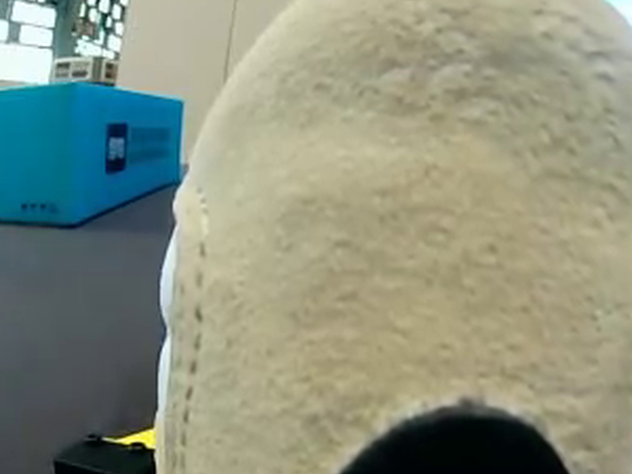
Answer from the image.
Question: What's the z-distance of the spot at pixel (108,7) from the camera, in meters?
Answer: 5.481 m.

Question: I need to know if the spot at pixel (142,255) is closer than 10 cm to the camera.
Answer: No.

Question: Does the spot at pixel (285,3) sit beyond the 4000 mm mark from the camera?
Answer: No.

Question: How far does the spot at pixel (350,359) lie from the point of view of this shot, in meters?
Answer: 0.046 m.

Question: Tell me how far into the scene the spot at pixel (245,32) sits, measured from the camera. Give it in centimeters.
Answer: 226.7 cm.

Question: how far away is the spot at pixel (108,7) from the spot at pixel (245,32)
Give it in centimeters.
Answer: 480.4 cm.

